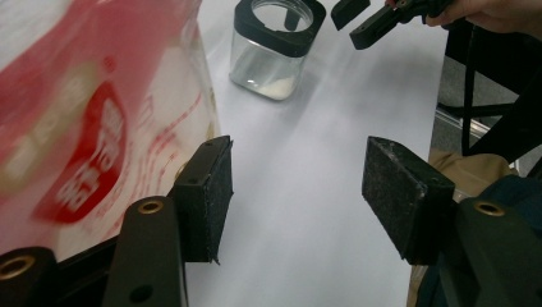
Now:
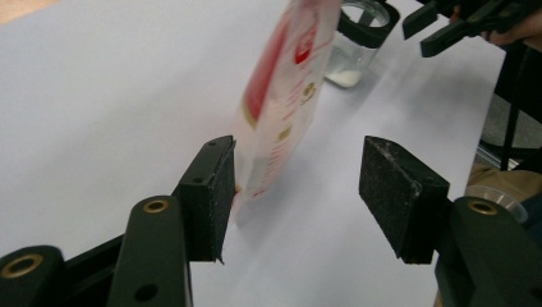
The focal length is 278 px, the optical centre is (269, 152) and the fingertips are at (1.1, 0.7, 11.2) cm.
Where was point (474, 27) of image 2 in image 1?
[405, 12]
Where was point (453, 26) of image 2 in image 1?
[383, 12]
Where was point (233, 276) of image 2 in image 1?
out of view
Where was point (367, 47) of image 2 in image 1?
[292, 57]
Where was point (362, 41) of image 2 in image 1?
[285, 51]
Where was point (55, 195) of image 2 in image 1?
out of view
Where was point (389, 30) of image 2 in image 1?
[315, 30]
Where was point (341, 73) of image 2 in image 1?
[273, 84]
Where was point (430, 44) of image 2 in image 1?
[360, 35]
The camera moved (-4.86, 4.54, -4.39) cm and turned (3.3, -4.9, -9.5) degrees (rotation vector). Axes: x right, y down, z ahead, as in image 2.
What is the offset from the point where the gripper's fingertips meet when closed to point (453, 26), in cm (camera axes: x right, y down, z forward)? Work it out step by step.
Match in image 1: (383, 12)
Lens distortion: small
Corrected for the turn = (383, 12) rotated by (-3.3, 4.9, 9.5) degrees = (429, 49)
Disparity in x = 429 − 453 = -24 px
Pixels from centre = 429 − 269 = 160 px
Depth = (focal length × move right − pixels from centre × move ahead) ÷ disparity = (278 × (-4.86) − 160 × (-4.39)) ÷ (-24) = (-1351.08 − (-702.4)) ÷ (-24) = -648.68 ÷ (-24) = 27.0 cm
Right of the camera ≈ 18.1 cm
Down from the camera ≈ -12.5 cm
From the fingertips = (right, down, depth) − fingertips = (18.1, -12.5, 27.0) − (1.1, 0.7, 11.2) = (17.0, -13.2, 15.8) cm
If I closed now, would that point be between the fingertips? no
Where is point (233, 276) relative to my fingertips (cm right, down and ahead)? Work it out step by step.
Match in image 1: out of view, so can't triangulate
Estimated depth ≈ 21.3 cm
Right of the camera = (x − centre x) × depth ÷ focal length = (233 − 269) × 21.3 ÷ 278 = -2.8 cm
Down from the camera = (y − centre y) × depth ÷ focal length = (276 − 152) × 21.3 ÷ 278 = 9.5 cm
From the fingertips = (right, down, depth) − fingertips = (-2.8, 9.5, 21.3) − (1.1, 0.7, 11.2) = (-3.9, 8.8, 10.1) cm
If I closed now, would that point be between the fingertips? no
